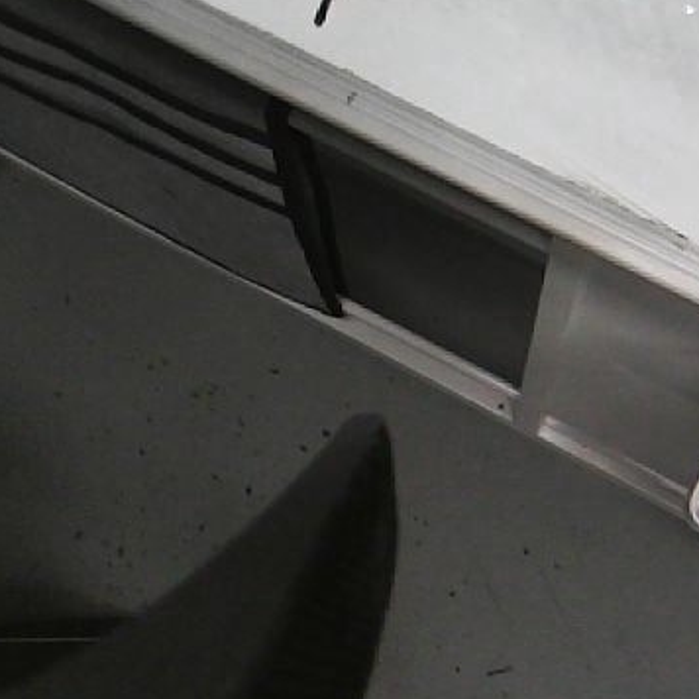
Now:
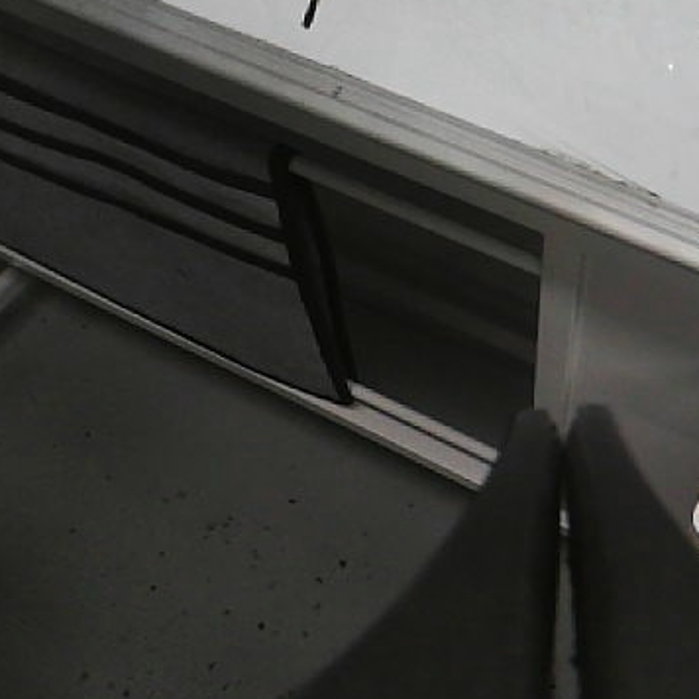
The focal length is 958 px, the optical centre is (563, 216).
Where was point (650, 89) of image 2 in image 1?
[687, 130]
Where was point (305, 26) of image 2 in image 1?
[316, 24]
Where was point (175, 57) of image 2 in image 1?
[174, 43]
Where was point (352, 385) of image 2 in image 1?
[343, 301]
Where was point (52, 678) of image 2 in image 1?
[44, 531]
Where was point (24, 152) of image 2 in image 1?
out of view
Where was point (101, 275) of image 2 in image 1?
[82, 178]
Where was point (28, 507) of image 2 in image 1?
[11, 367]
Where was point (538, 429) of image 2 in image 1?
on the gripper
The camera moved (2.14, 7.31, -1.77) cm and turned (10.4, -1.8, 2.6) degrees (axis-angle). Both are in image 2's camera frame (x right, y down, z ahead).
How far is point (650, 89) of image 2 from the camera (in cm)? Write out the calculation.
In image 1: (687, 130)
Lens distortion: small
Without the rotation = (687, 130) rotated by (-10.4, 1.8, -2.6) degrees = (718, 298)
Disparity in y = 298 − 89 = 209 px
Pixels from centre = 298 − 216 = 82 px
Depth = (focal length × move down − pixels from centre × move ahead) ÷ disparity = (958 × 7.31 − 82 × (-1.77)) ÷ 209 = (7002.98 − (-145.14)) ÷ 209 = 7148.12 ÷ 209 = 34.2 cm
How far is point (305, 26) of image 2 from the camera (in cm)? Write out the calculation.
In image 1: (316, 24)
Lens distortion: small
Without the rotation = (316, 24) rotated by (-10.4, 1.8, -2.6) degrees = (348, 211)
Disparity in y = 211 − 26 = 185 px
Pixels from centre = 211 − 216 = -5 px
Depth = (focal length × move down − pixels from centre × move ahead) ÷ disparity = (958 × 7.31 − (-5) × (-1.77)) ÷ 185 = (7002.98 − 8.85) ÷ 185 = 6994.13 ÷ 185 = 37.8 cm
